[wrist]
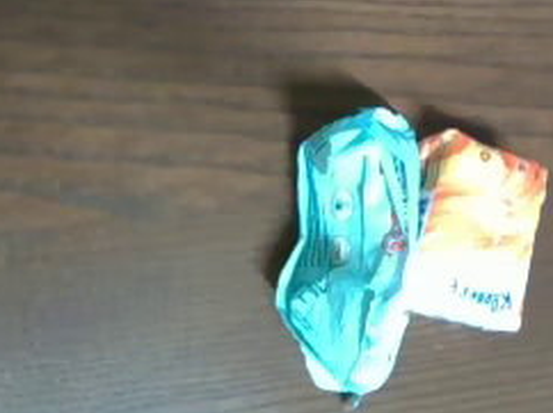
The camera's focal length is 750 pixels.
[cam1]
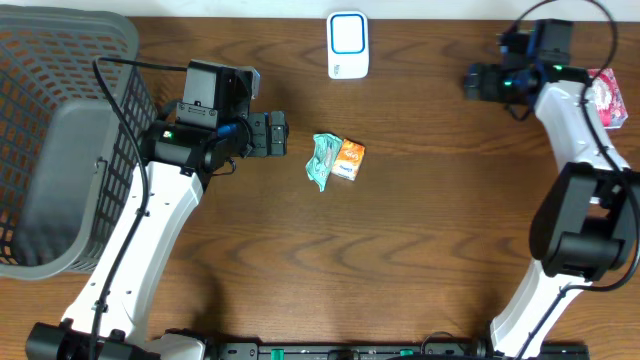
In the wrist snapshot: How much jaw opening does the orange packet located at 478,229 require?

Edge to edge, the orange packet located at 478,229 spans 1.8 inches.

